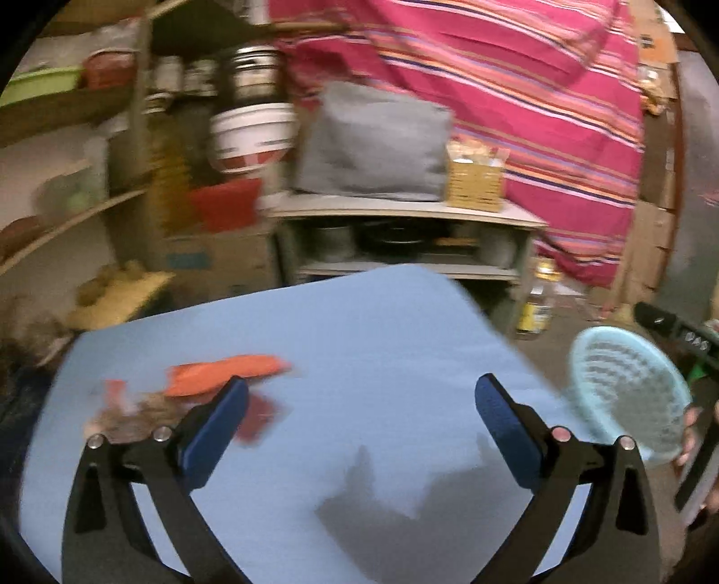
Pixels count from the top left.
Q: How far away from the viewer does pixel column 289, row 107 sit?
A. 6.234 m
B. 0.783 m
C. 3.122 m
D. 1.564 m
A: B. 0.783 m
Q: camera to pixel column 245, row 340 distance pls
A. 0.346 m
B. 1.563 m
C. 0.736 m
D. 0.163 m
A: A. 0.346 m
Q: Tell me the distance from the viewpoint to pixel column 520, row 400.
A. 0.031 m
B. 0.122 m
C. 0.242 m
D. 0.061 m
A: C. 0.242 m
